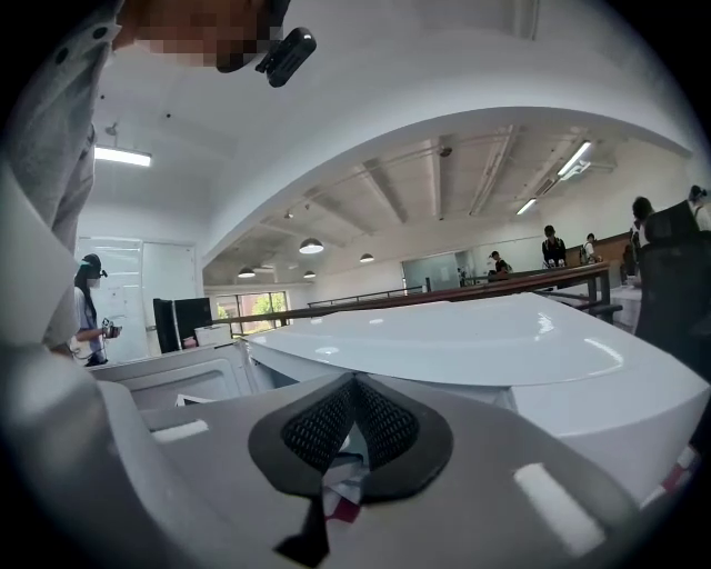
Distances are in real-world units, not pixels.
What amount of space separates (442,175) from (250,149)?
4.12m

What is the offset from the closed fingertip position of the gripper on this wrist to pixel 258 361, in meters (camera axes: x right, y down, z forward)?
(-0.162, 0.072, 0.146)

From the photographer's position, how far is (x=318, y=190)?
3463 millimetres

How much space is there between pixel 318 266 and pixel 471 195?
5.89m

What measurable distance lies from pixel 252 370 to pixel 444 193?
573.8cm

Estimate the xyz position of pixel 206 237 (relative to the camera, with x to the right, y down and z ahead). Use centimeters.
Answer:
(-278.0, -96.8, 241.7)

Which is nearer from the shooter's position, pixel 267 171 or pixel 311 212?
pixel 267 171

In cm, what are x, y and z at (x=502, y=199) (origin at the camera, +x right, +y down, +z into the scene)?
(471.4, -290.4, 399.6)

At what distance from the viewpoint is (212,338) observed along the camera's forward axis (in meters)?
1.03

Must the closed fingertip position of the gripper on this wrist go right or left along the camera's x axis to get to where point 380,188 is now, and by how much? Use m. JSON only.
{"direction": "right", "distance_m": 0.620}

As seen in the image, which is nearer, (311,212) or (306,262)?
(311,212)

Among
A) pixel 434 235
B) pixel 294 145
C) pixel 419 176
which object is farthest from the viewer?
pixel 434 235

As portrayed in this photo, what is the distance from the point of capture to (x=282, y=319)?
152.0 centimetres

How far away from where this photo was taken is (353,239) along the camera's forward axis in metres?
6.13

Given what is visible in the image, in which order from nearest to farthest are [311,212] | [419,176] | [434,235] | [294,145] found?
[294,145] → [419,176] → [311,212] → [434,235]

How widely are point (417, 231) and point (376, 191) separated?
7.686 ft

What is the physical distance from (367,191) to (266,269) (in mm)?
4065

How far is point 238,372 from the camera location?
23.4 centimetres

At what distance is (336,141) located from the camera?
109.5 centimetres

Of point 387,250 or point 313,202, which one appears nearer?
point 313,202

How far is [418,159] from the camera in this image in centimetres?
294.1

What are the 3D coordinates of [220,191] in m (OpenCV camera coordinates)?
(-2.286, -1.649, 2.129)

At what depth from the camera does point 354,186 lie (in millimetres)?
3719

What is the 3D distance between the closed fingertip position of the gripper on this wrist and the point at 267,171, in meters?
2.18

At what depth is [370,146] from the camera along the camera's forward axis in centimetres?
102.4

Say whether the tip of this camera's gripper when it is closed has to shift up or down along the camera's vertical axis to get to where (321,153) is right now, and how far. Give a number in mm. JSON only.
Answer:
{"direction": "up", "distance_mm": 1184}

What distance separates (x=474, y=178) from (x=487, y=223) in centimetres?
197.8
